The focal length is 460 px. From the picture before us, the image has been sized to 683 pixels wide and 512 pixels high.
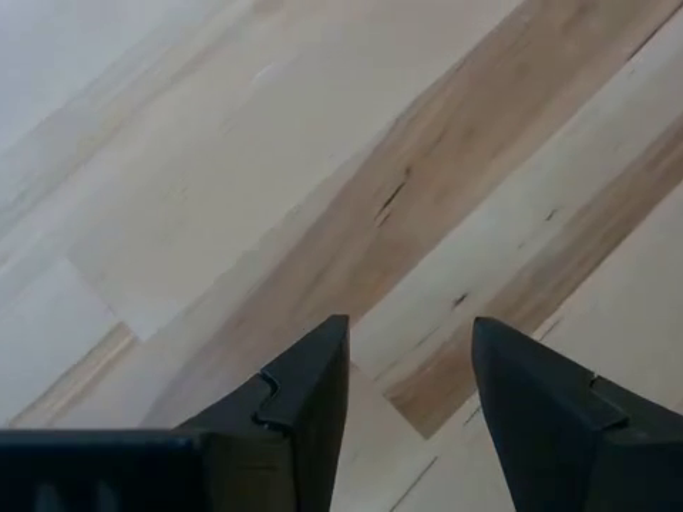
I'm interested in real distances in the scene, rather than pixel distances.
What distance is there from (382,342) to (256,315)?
43 millimetres

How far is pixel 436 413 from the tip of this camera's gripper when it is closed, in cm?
5.2

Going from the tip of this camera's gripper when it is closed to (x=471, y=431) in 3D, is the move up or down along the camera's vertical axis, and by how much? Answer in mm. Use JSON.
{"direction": "down", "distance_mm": 37}

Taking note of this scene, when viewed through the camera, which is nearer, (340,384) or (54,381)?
(340,384)

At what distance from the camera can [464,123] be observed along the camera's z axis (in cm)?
16.2

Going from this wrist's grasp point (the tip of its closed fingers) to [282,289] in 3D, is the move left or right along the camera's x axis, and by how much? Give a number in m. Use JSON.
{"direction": "left", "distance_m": 0.038}

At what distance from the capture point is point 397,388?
15.0 centimetres

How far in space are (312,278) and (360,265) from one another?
1.7 cm

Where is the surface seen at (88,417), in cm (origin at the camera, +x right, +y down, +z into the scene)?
(-8.2, 5.3, 15.5)

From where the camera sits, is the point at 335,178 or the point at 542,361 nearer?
the point at 542,361

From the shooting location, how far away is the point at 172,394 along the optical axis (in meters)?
0.155

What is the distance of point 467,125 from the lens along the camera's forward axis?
0.162 metres

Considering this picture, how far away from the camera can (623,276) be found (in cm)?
15.1

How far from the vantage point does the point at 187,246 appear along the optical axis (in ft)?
0.531

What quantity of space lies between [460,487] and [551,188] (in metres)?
0.105

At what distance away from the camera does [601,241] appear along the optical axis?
0.502 ft

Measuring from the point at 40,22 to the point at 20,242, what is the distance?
83 millimetres

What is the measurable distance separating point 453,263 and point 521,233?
0.026 metres

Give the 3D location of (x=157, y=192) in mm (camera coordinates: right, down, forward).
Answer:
(-64, -22, 165)

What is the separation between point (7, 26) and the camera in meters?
0.178

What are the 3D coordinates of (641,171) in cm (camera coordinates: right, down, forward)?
(10.6, -3.0, 15.6)

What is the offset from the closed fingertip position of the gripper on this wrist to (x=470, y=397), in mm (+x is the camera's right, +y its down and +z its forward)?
(24, 26, 40)

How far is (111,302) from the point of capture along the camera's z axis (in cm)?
16.1

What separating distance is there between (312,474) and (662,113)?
6.77 inches

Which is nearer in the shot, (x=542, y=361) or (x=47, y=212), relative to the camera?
(x=542, y=361)
